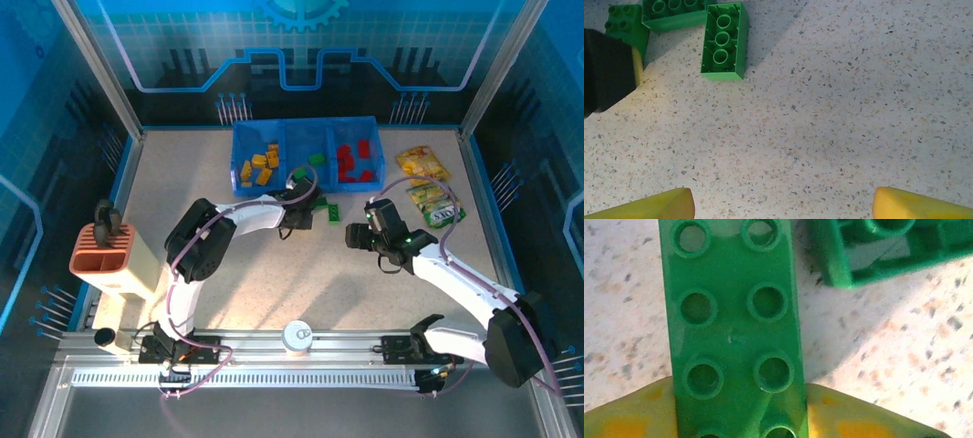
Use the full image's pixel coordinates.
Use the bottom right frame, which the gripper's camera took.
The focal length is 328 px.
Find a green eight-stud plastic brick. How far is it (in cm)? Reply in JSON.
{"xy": [734, 332], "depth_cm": 7.7}
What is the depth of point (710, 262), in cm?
7.6
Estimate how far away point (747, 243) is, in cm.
7.4
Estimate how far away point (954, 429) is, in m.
0.100
